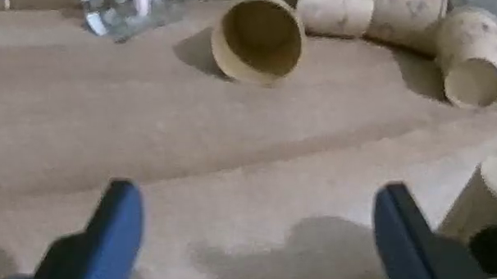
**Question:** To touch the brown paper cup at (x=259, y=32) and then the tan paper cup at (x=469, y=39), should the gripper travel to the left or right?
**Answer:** right

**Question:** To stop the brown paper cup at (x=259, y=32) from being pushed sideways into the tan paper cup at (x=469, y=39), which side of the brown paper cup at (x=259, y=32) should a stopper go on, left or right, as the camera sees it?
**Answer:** right

